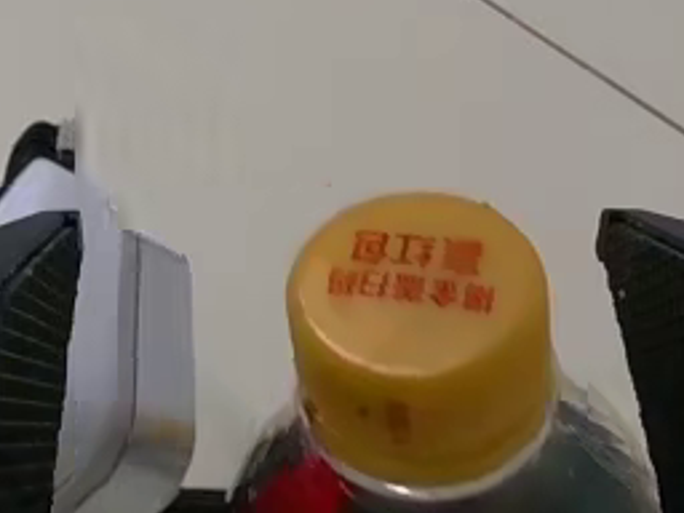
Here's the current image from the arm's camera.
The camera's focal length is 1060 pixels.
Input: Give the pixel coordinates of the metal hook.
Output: not in this picture
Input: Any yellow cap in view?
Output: yep
